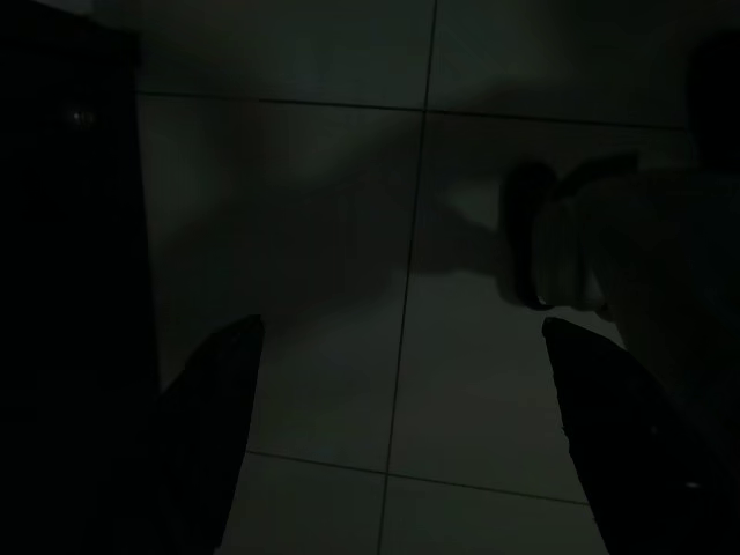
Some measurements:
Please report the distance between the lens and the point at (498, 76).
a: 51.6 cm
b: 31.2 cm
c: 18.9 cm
a
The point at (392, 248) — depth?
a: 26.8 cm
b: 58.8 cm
b
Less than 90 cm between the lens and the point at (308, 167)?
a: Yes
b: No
a
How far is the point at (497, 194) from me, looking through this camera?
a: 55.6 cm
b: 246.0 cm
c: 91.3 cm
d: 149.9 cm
a
